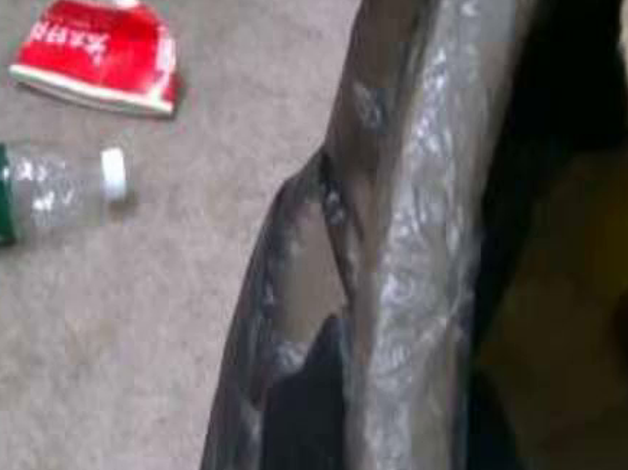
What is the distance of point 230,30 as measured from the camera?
829 millimetres

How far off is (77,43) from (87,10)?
3.4 cm

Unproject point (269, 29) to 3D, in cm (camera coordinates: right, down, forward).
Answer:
(-5.1, -17.6, 84.0)

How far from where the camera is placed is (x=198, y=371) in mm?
528

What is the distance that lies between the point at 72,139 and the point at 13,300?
0.556ft

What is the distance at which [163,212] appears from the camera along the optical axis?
0.632 metres

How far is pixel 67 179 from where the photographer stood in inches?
24.53

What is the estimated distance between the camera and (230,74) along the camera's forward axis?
0.774 m

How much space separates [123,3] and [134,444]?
0.403 metres

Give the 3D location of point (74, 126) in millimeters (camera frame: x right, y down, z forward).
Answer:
(-232, -79, 700)

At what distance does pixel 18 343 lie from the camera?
53.1 centimetres

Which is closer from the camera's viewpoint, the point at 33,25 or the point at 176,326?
the point at 176,326

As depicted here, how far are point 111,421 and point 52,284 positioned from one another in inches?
4.73

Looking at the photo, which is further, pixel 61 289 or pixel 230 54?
pixel 230 54

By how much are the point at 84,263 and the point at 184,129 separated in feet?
0.549

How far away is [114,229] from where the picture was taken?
24.18 inches

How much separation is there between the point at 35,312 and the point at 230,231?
0.554 feet

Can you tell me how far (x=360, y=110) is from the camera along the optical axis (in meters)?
0.163

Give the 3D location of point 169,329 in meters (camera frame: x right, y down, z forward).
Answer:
(-0.112, 0.056, 0.553)

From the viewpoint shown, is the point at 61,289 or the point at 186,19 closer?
the point at 61,289

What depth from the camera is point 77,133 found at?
69.4 cm
